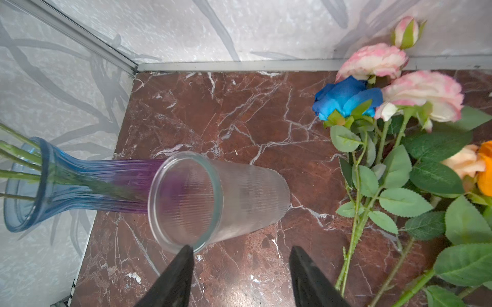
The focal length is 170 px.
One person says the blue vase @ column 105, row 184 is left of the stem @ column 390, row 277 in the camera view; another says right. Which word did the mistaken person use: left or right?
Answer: right
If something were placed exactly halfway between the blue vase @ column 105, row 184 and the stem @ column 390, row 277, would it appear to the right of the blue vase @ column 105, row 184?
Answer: yes
